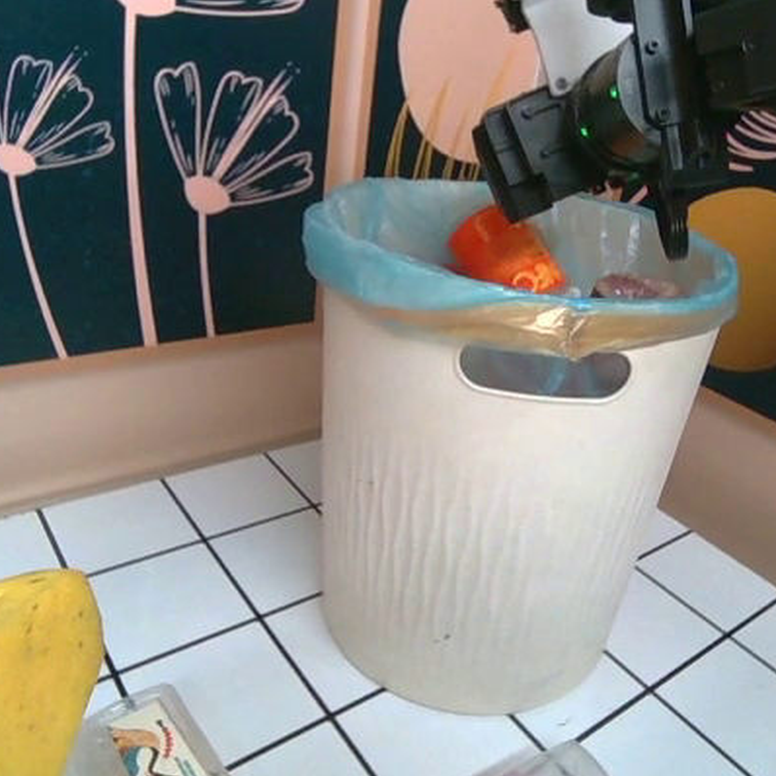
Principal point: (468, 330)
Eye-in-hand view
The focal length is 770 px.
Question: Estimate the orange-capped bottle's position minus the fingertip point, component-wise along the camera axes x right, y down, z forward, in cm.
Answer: (1.9, -8.4, 40.6)

